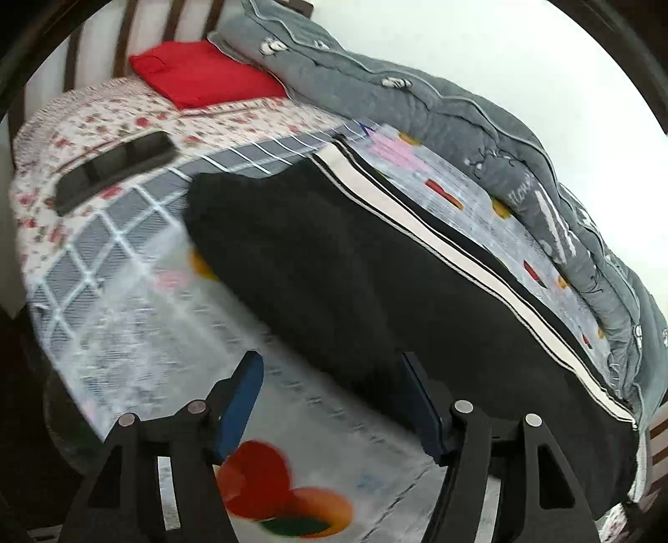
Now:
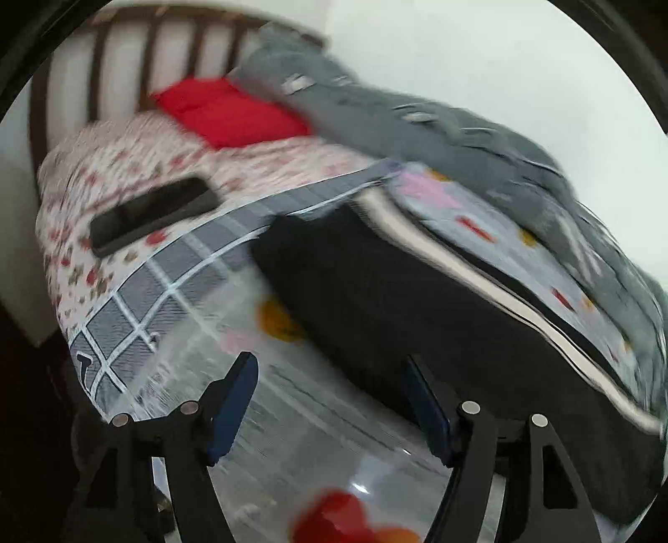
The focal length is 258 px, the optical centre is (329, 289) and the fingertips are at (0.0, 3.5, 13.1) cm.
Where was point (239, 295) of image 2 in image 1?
[177, 238]
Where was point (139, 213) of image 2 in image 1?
[99, 171]
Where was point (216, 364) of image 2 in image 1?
[150, 305]
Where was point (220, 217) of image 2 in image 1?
[170, 171]
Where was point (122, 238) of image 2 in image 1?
[81, 195]
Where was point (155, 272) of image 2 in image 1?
[106, 222]
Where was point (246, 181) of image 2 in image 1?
[204, 138]
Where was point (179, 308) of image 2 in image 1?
[123, 253]
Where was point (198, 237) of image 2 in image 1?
[147, 189]
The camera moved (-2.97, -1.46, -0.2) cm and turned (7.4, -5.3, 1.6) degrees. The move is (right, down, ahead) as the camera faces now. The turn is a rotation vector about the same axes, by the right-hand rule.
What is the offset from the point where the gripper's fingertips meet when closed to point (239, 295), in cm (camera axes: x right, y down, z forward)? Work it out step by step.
In image 1: (177, 238)
Lens distortion: too large to triangulate
Depth by eye ≈ 16.8 cm
Right of the camera ≈ -6.1 cm
Down from the camera ≈ 0.3 cm
From the fingertips = (right, down, depth) - fingertips = (-6.1, 0.3, 16.8) - (0.0, 3.5, 13.1) = (-6.1, -3.2, 3.7) cm
Would closing now pinch that exact spot? no
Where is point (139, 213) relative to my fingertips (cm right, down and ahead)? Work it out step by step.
In image 1: (99, 171)
Lens distortion: too large to triangulate
Depth by eye ≈ 19.8 cm
Right of the camera ≈ -19.1 cm
Down from the camera ≈ -7.7 cm
From the fingertips = (right, down, depth) - fingertips = (-19.1, -7.7, 19.8) - (0.0, 3.5, 13.1) = (-19.1, -11.2, 6.7) cm
Would closing now pinch that exact spot? no
